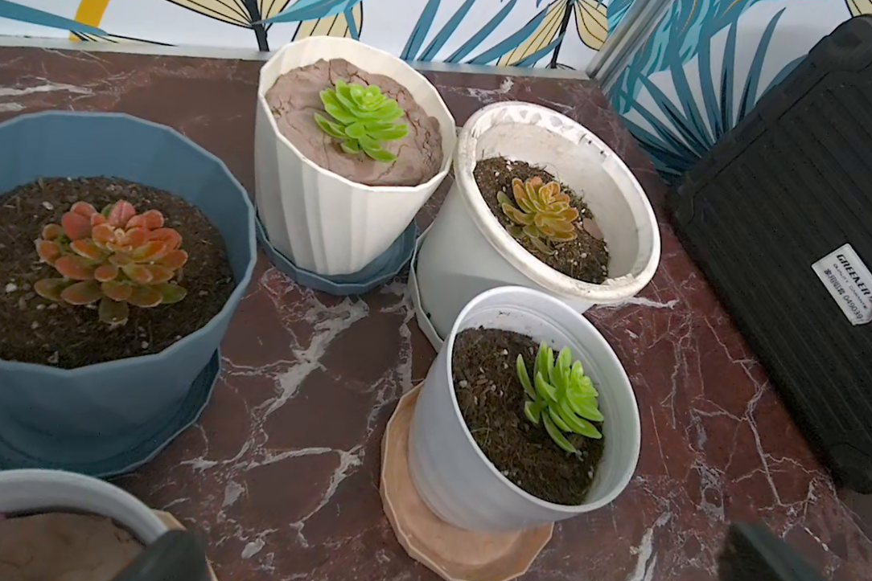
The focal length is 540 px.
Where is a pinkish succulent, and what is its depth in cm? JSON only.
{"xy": [117, 255], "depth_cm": 25.5}
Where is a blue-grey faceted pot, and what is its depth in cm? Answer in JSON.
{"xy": [121, 396], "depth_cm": 23.9}
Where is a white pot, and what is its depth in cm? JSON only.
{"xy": [465, 490], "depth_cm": 29.3}
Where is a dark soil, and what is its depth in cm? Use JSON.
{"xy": [556, 473], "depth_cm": 31.8}
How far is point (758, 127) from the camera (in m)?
0.59
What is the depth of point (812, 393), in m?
0.57
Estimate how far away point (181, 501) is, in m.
0.31
